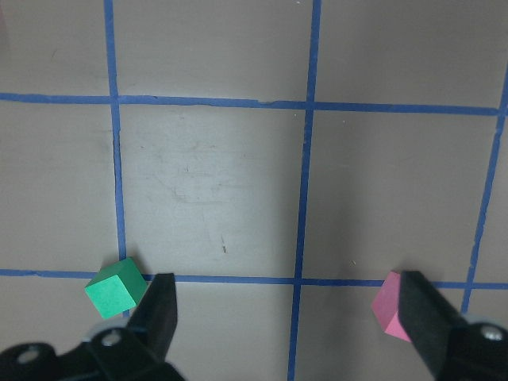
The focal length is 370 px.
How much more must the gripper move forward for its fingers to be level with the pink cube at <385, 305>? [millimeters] 306 millimeters
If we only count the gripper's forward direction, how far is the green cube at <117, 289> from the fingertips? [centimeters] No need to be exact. 27 centimeters
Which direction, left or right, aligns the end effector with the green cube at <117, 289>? left
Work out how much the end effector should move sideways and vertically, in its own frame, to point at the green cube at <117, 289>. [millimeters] 195 millimeters to the left, 145 millimeters down
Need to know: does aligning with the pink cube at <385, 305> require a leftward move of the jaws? no
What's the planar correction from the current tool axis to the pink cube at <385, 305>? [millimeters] 148 millimeters to the right, 181 millimeters down
